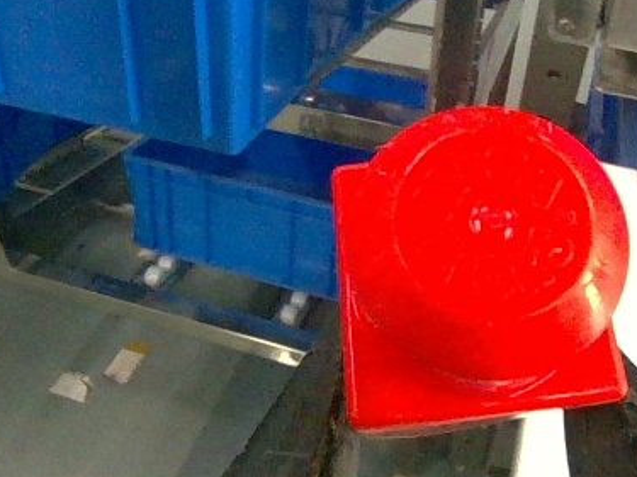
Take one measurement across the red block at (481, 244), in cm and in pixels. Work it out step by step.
Physical size ~ 3.7 cm
Opposite edges: (474, 105), (492, 420)
Apparent size = sqrt((492 - 474)**2 + (420 - 105)**2) = 316 px
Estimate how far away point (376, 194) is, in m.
0.076
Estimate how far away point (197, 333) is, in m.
0.982
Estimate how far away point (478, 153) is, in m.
0.074
